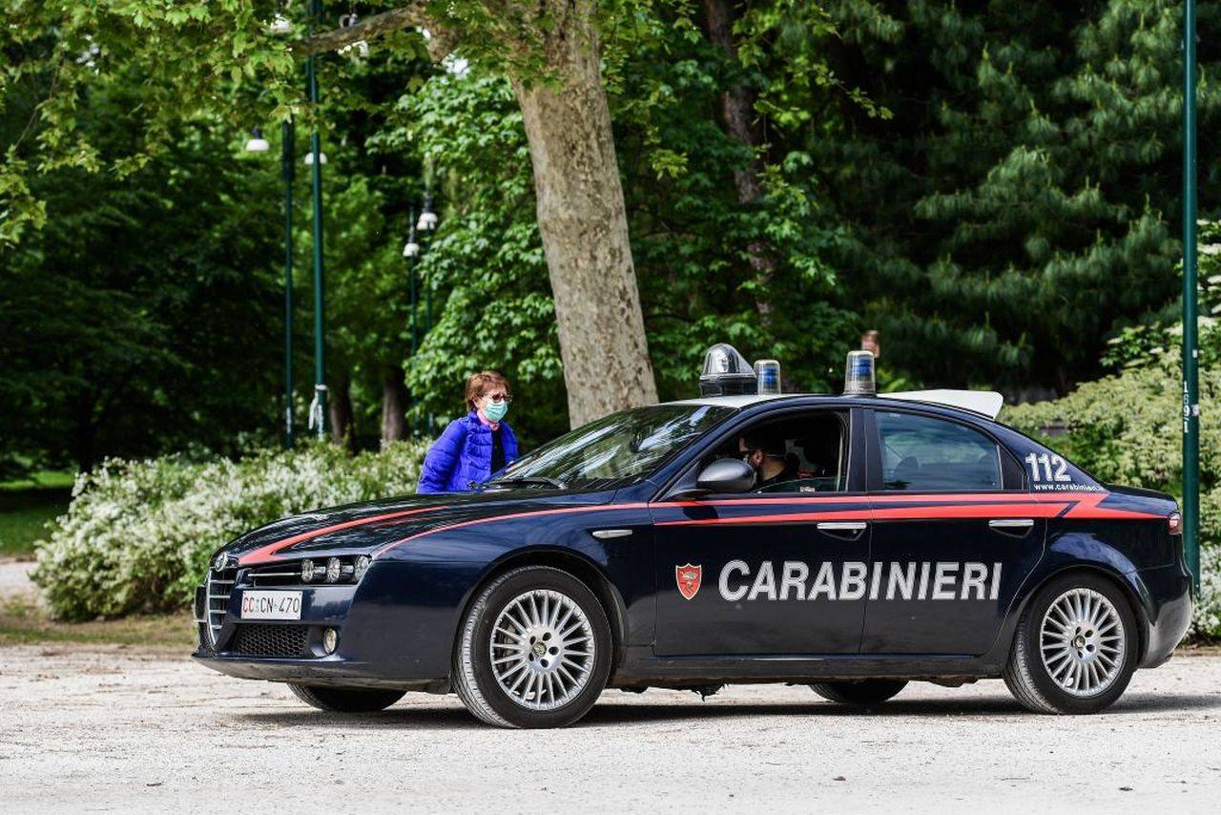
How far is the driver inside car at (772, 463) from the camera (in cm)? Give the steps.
Opposite edges: (754, 432), (780, 484)
Physical size ≈ 27.9 cm
Size in pixels = sqrt((780 - 754)^2 + (484 - 432)^2) = 58 px
Focal length ≈ 2090 px
Depth = focal length * physical size / size in pixels = 2090 * 27.9 / 58 = 1005.4 cm
